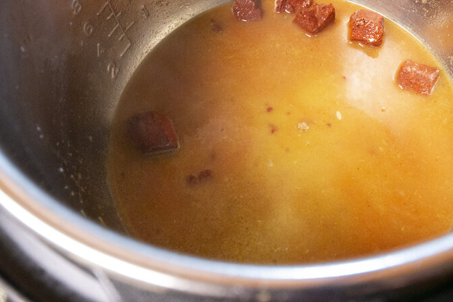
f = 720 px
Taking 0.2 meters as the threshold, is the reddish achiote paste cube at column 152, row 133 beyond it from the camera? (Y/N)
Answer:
Y
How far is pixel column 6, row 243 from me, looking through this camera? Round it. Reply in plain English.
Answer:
The z-distance from the camera to pixel column 6, row 243 is 0.25 meters.
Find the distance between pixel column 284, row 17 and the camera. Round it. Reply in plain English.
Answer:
The z-distance from the camera to pixel column 284, row 17 is 0.42 meters.
